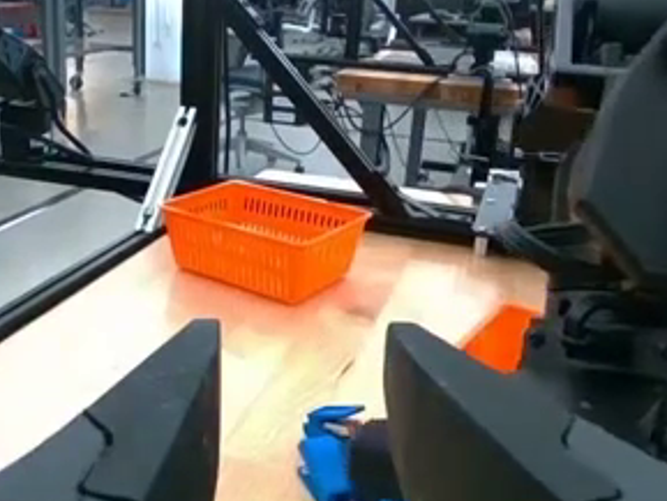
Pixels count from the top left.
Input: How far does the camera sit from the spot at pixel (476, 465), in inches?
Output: 3.0 in
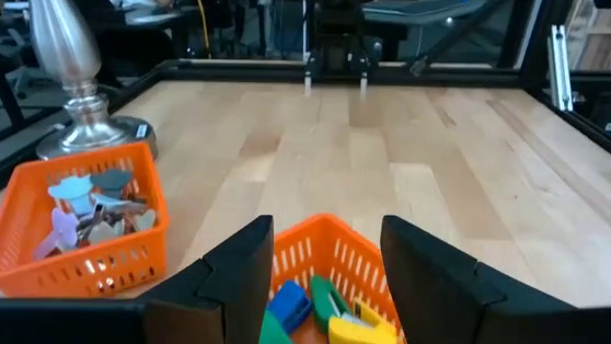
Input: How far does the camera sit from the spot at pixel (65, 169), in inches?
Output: 12.7 in
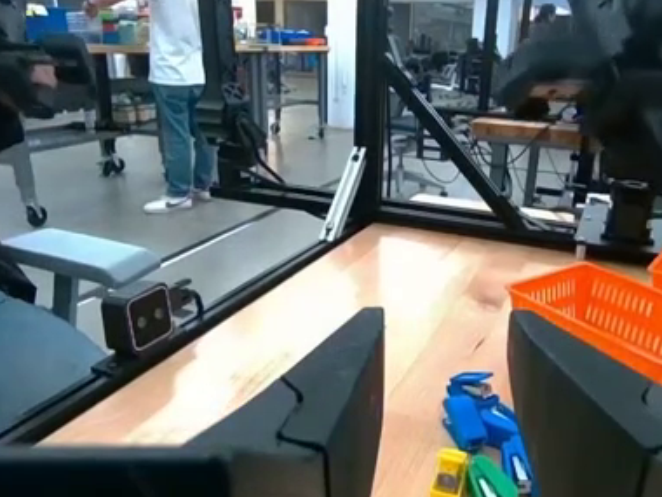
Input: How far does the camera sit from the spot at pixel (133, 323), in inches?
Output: 18.3 in
